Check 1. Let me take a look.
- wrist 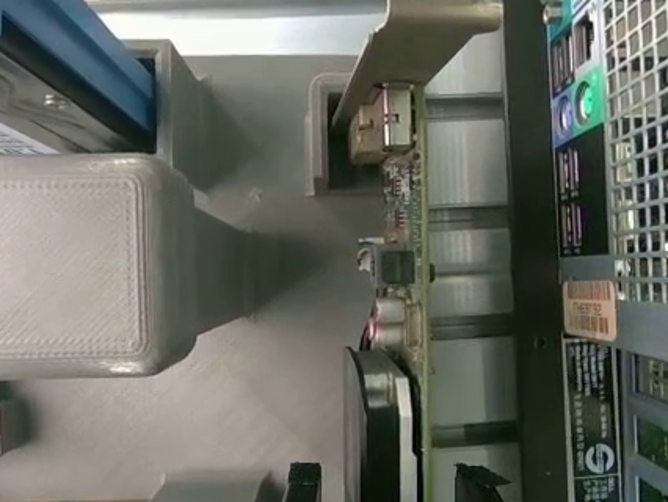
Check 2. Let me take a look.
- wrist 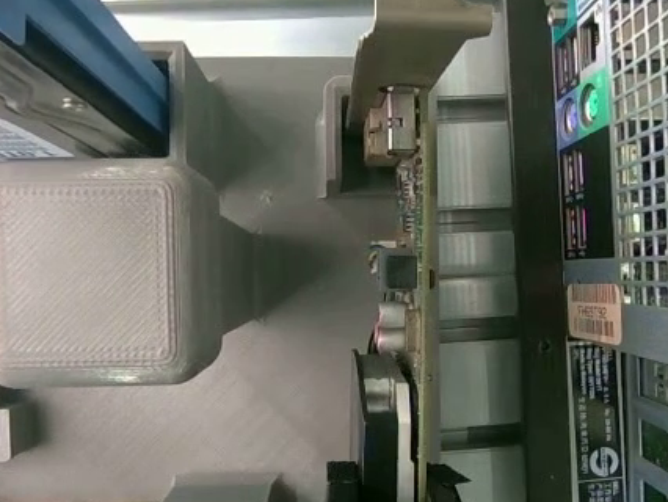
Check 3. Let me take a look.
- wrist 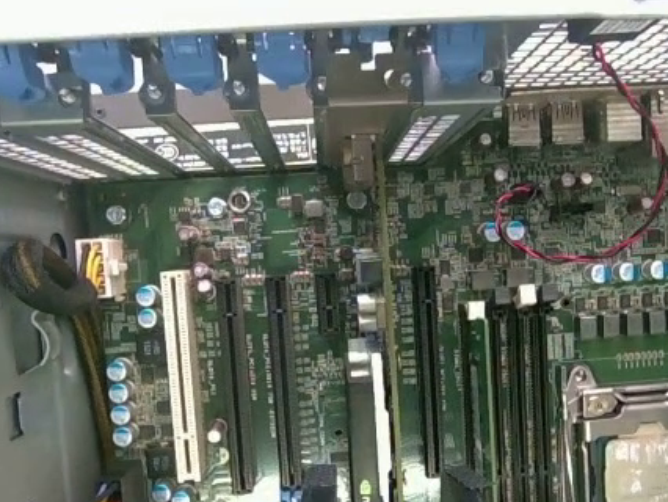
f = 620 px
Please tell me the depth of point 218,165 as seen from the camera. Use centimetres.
24.1 centimeters

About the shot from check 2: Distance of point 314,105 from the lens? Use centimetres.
22.3 centimeters

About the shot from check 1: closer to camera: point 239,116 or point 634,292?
Point 634,292

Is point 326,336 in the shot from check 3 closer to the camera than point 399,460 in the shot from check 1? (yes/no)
No

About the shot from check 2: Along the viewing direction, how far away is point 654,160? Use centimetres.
15.0 centimeters

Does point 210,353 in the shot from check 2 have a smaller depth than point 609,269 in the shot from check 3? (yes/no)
Yes

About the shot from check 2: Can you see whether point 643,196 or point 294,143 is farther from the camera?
Point 294,143

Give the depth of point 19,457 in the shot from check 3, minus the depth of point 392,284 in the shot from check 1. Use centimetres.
5.2 centimeters

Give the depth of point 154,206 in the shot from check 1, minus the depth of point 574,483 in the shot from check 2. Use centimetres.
-12.4 centimeters

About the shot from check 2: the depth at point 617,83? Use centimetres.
16.8 centimeters

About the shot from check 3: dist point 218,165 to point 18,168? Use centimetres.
6.8 centimeters

